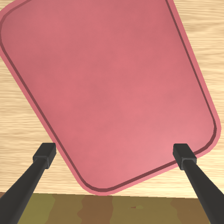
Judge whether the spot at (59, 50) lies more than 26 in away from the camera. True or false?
false
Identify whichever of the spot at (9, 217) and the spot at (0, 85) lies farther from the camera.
the spot at (0, 85)
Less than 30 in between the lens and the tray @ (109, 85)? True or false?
true
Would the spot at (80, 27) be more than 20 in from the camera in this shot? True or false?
false
